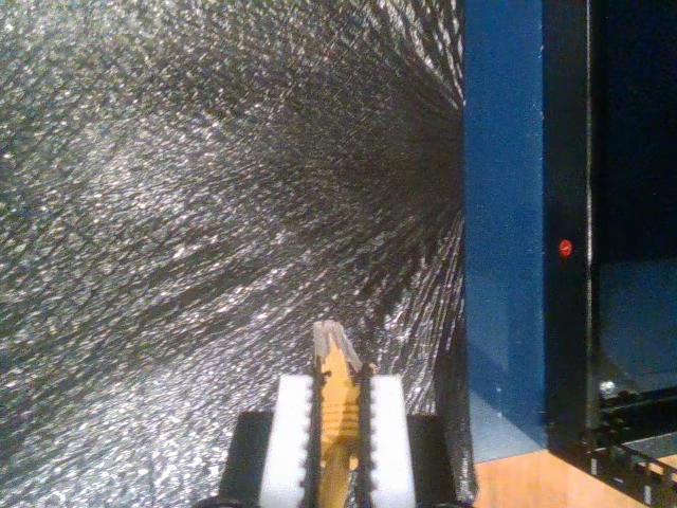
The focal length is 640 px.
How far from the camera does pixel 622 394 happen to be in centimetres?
45.4

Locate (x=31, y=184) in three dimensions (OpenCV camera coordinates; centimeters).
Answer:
(-14.3, -3.0, 29.4)

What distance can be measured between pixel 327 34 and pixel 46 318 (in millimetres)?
199

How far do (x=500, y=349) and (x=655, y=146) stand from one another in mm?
174

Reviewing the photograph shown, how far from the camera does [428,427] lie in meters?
0.22

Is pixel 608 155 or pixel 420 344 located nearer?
pixel 420 344

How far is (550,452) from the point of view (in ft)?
1.54

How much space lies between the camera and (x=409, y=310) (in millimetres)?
369

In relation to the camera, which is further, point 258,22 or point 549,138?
point 549,138

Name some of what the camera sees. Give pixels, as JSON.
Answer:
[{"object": "cable", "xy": [336, 417]}]

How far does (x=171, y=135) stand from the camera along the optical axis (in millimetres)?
316

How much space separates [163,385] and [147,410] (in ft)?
0.04

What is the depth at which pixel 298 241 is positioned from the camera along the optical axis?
1.129 ft

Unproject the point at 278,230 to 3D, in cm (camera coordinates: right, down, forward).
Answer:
(-3.6, -1.1, 33.9)

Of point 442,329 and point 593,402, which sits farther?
point 593,402

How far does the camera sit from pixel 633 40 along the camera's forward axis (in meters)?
0.42

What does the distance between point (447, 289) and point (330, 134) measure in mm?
113

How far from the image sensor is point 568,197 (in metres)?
0.44
